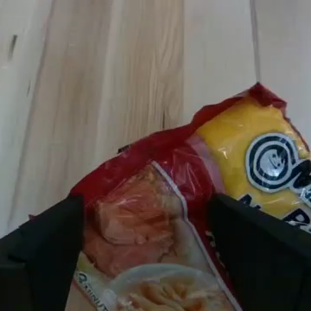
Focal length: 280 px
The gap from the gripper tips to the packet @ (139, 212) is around 0.5 inches.
